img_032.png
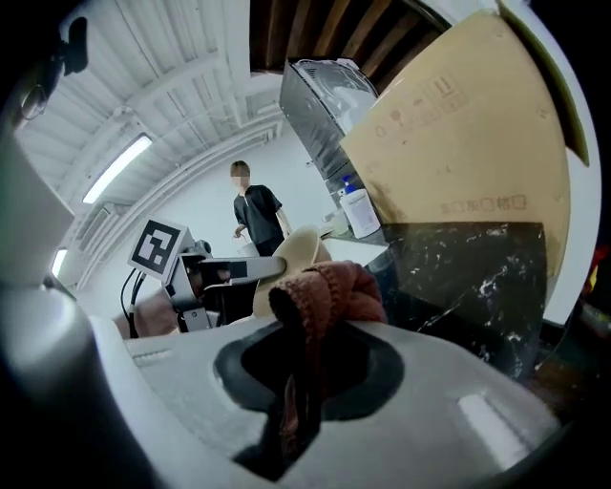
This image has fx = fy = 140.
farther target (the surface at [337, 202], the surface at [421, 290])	the surface at [337, 202]
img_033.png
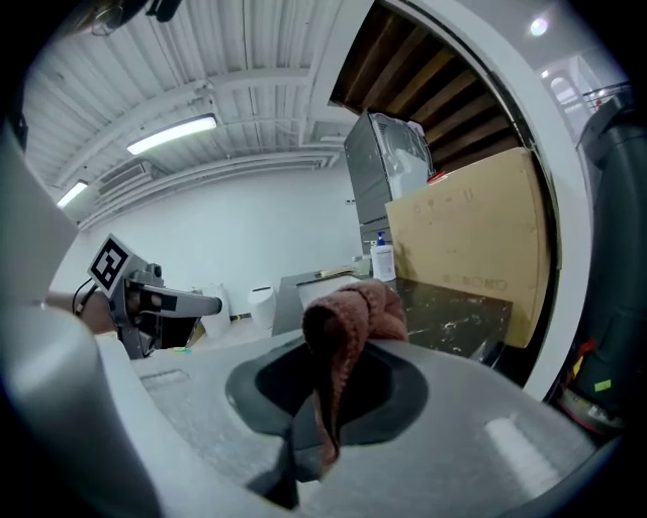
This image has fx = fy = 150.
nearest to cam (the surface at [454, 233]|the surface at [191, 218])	the surface at [454, 233]
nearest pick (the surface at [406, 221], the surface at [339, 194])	the surface at [406, 221]
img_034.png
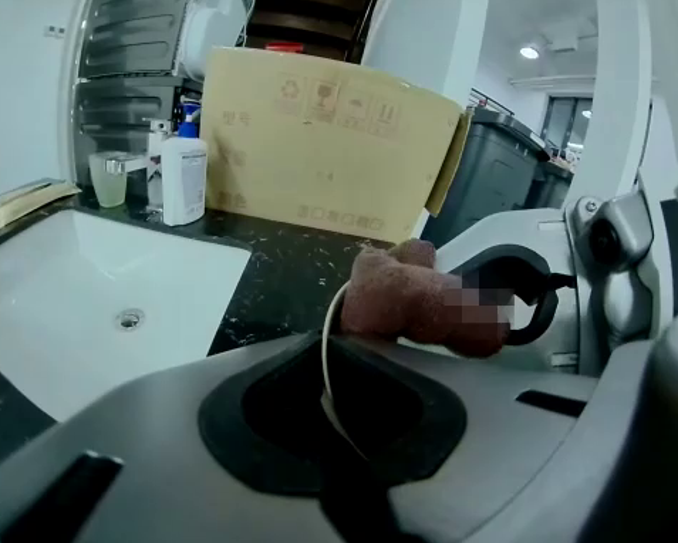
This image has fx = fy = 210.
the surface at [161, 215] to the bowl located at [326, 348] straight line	0.397 m
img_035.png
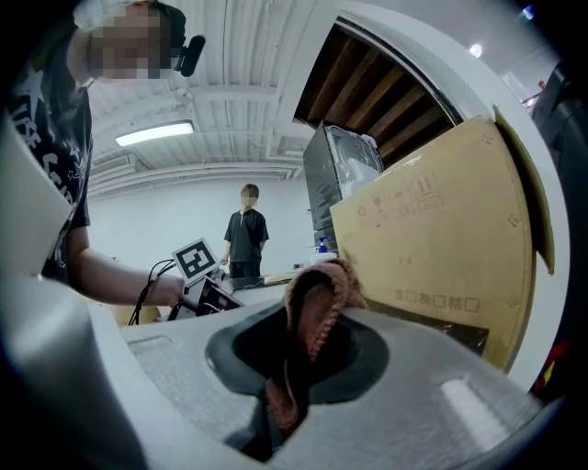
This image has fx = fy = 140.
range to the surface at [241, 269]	1.467 m
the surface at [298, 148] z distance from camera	2.283 m
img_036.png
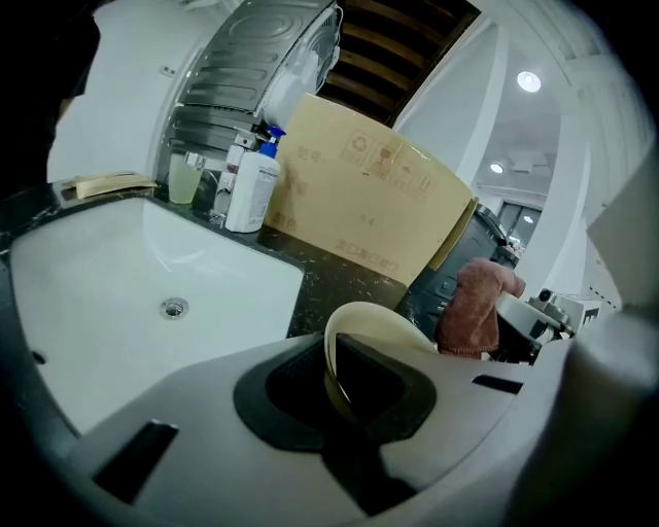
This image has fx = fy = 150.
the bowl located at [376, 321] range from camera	0.136 m
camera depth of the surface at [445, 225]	0.380 m
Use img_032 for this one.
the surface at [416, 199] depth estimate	0.327 m
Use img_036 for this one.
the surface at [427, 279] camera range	0.820 m
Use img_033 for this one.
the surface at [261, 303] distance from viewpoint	1.990 m
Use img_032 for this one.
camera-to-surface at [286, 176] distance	2.472 m
